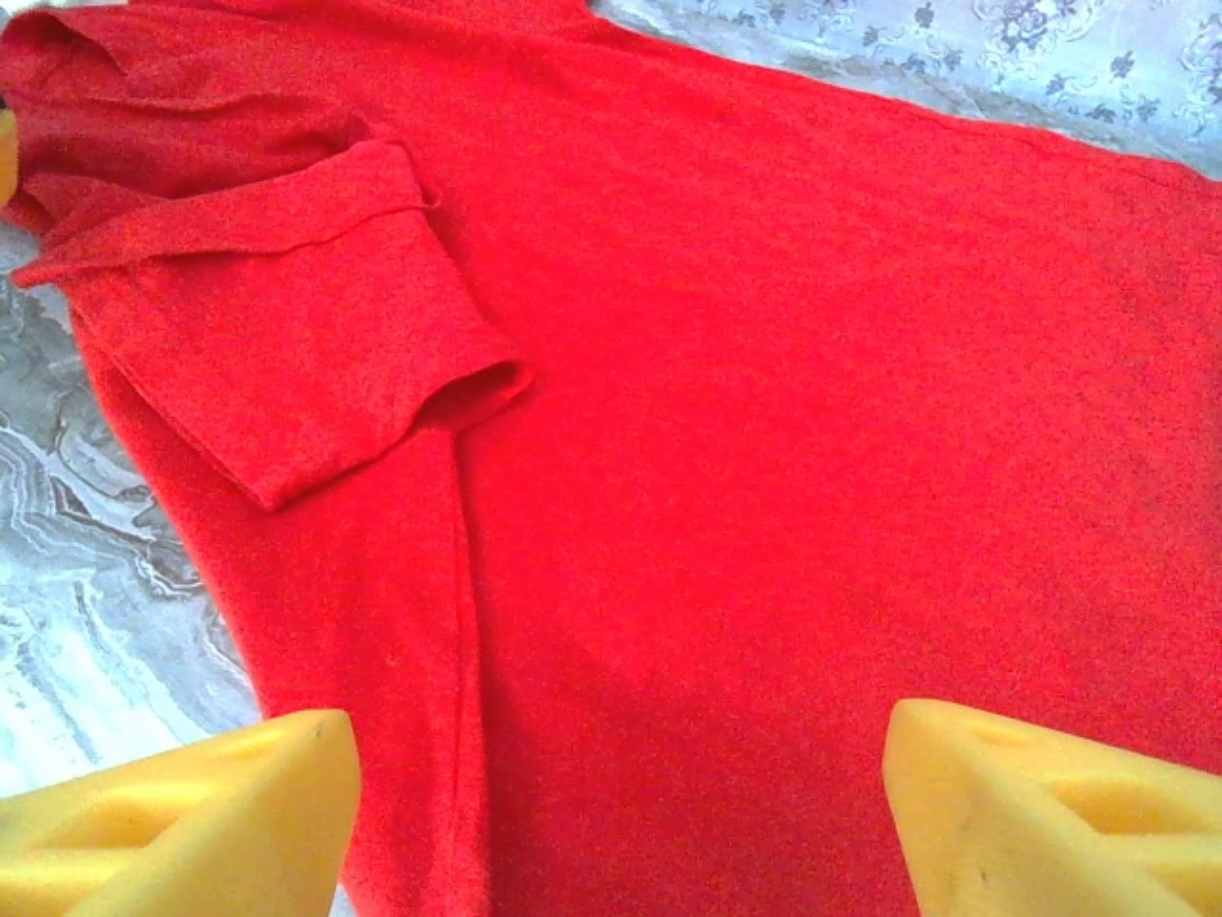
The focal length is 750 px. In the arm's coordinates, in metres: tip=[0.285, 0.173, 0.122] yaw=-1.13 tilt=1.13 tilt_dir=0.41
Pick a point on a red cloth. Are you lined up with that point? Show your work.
Red cloth: pixel (860, 440)
Where the gripper would land if lowered vertically: (598, 891)
Gap right in the picture: about 0.090 m
Gap up in the picture: about 0.138 m
Picture right, in the arm's axes = (cos(yaw), sin(yaw)) = (cos(-1.13), sin(-1.13)) = (0.427, -0.904)
Picture up, in the arm's axes = (-sin(yaw), cos(yaw)) = (0.904, 0.427)
Move = gap right * picture right + gap up * picture up = 0.090 * (0.427, -0.904) + 0.138 * (0.904, 0.427) = (0.163, -0.022) m
New position = tip + move = (0.285, 0.173) + (0.163, -0.022) = (0.448, 0.151) m
Distance to move = sqrt(0.163^2 + (-0.022)^2) = 0.164 m
Lined up (within 0.02 m)? 0.164 >= 0.02, so no
